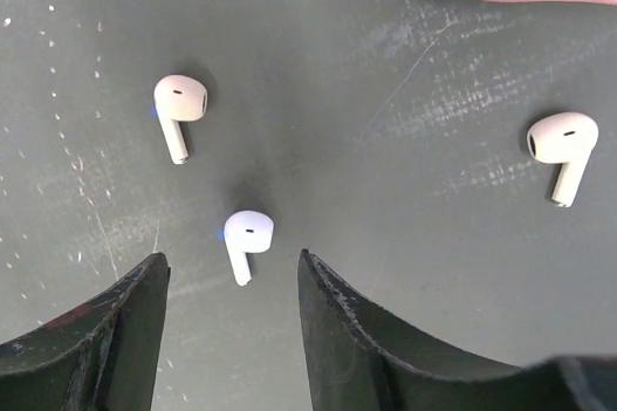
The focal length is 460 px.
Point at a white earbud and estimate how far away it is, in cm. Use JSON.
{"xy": [180, 96], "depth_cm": 15.2}
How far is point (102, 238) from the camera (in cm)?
18.9
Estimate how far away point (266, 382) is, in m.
0.199
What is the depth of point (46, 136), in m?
0.179
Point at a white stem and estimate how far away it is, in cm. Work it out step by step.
Pixel: (570, 173)
Edge pixels: (559, 205), (576, 160)
Apparent size = sqrt((576 - 559)^2 + (205 - 160)^2) = 48 px
Physical size ≈ 1.6 cm
Distance = focal length * physical size / apparent size = 460 * 1.6 / 48 = 15.3 cm
